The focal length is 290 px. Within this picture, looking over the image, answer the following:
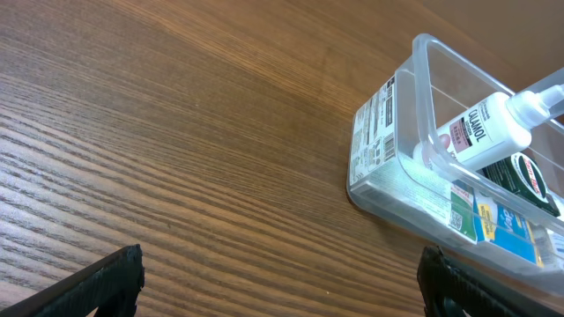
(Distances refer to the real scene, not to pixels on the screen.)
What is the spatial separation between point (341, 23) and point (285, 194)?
273 millimetres

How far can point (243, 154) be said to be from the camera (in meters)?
0.22

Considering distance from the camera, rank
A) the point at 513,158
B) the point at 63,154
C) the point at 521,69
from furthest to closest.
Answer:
the point at 521,69 > the point at 513,158 > the point at 63,154

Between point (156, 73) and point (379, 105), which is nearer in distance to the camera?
point (156, 73)

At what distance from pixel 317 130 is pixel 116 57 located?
0.17 meters

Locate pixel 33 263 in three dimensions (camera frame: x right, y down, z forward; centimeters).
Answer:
(-12.4, 5.2, 14.1)

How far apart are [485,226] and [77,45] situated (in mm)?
359

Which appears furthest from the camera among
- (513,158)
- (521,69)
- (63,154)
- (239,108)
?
(521,69)

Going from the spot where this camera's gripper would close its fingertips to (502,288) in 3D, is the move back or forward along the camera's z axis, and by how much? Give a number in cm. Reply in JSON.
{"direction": "back", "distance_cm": 3.0}

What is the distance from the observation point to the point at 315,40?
0.33 meters

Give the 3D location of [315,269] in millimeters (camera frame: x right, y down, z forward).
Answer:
(24, 80, 205)

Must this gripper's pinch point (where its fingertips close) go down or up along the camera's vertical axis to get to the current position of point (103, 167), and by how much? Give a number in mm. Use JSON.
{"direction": "up", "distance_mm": 28}

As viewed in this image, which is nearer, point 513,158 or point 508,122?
point 508,122

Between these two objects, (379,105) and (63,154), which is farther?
(379,105)

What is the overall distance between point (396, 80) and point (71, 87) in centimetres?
23.9

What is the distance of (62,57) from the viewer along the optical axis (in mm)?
194

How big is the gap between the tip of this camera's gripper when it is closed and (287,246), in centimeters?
11.3

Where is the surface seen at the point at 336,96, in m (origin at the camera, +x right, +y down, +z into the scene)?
(0.057, -0.067, 0.305)

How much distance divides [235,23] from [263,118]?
0.375 feet

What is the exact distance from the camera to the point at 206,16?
27.5 centimetres

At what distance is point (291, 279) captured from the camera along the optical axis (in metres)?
0.19

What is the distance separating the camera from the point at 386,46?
40.6 cm

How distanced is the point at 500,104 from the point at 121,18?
12.45 inches

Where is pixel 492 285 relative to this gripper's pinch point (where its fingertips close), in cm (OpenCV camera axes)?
(5.0, -0.4, -2.9)

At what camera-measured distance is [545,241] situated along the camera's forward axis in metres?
0.28

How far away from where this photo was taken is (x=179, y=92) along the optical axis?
22.2cm

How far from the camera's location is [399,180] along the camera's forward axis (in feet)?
0.71
